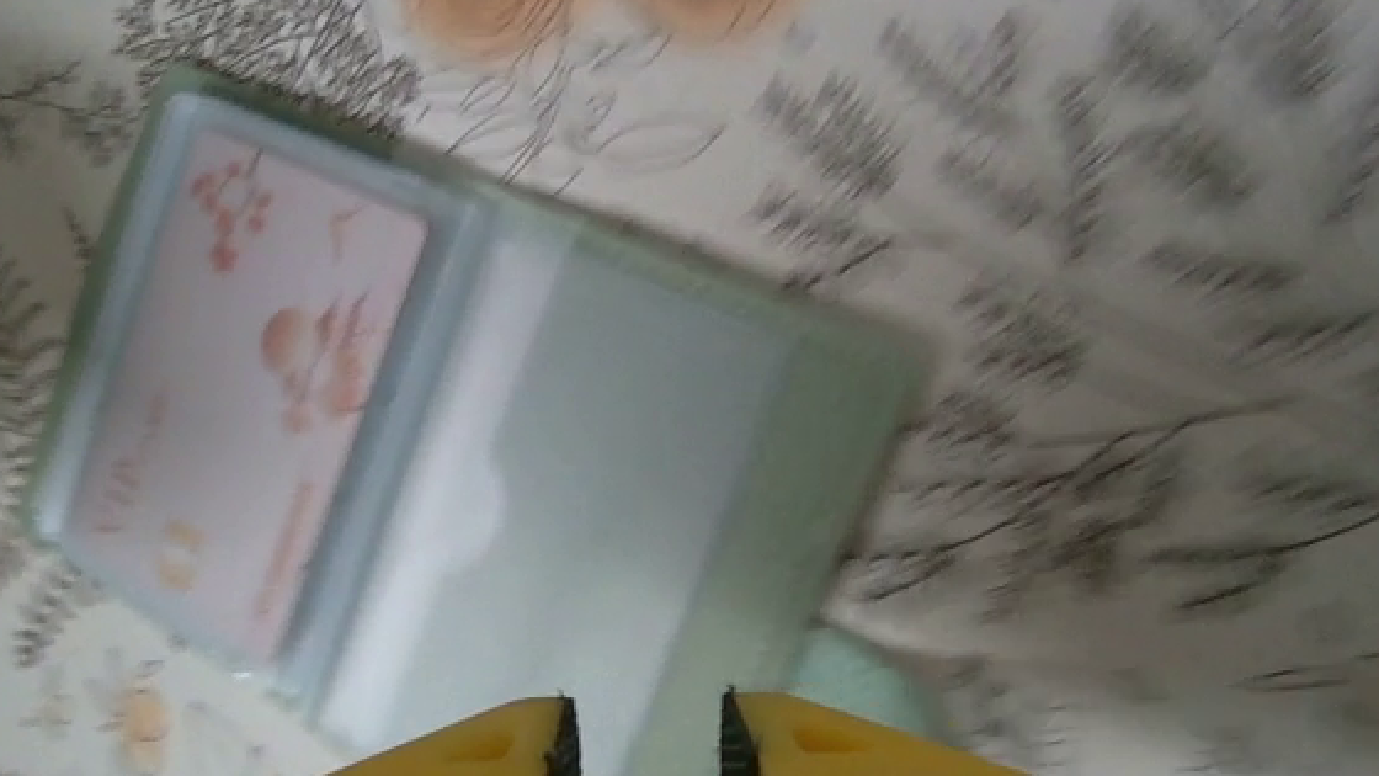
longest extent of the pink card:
8.8 cm
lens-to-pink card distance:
17.1 cm
